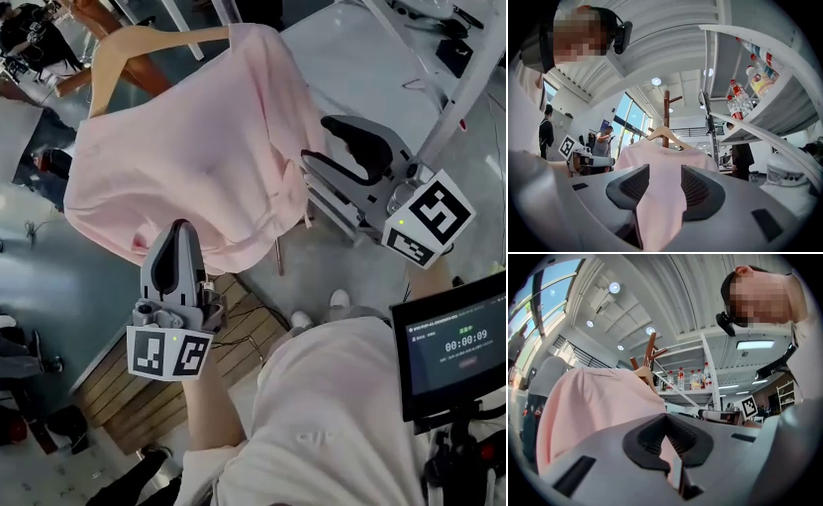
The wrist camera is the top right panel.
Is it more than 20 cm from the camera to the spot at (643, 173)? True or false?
false
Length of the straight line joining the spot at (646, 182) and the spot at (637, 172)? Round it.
3 cm
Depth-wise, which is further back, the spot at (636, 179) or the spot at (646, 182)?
the spot at (646, 182)
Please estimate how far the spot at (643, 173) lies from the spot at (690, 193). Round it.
7 cm
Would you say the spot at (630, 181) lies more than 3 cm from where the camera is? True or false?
true
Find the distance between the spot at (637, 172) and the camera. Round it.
7 cm
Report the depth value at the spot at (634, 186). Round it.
6 cm
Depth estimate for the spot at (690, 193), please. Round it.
7 cm
